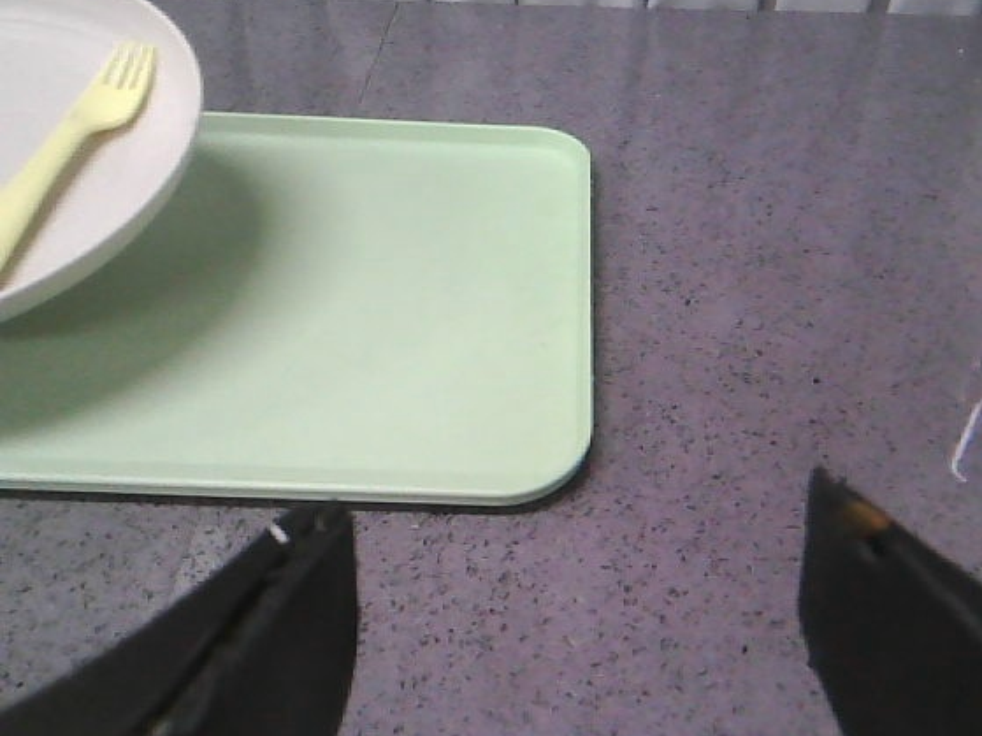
Query: Left or right of the gripper: the tray at [345, 317]?
Result: left
Query: Do we move right or left to line up with the fork at [111, 101]?
Result: left
Query: What's the distance to the cream-white round plate at [64, 16] from the camera position in cm?
Result: 42.1
